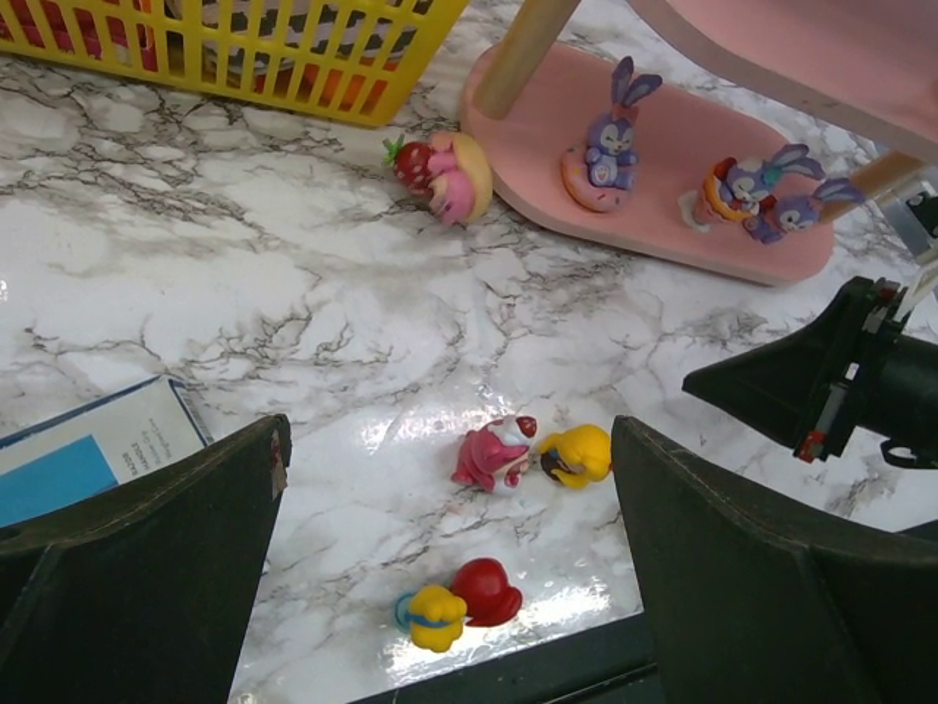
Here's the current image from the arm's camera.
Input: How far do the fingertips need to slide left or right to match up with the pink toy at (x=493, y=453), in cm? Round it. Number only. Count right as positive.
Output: +2
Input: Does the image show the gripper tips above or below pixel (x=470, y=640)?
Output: above
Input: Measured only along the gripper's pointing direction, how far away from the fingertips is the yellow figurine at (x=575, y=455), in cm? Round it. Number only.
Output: 10
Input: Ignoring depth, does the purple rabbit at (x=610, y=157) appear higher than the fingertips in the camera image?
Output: yep
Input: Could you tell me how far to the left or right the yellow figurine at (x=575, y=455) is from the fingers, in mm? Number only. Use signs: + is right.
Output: +70
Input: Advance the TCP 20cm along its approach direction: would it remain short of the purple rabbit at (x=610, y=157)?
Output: yep
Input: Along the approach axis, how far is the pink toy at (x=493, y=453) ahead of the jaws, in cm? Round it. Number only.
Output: 9
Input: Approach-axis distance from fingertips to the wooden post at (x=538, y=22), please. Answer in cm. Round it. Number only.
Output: 31
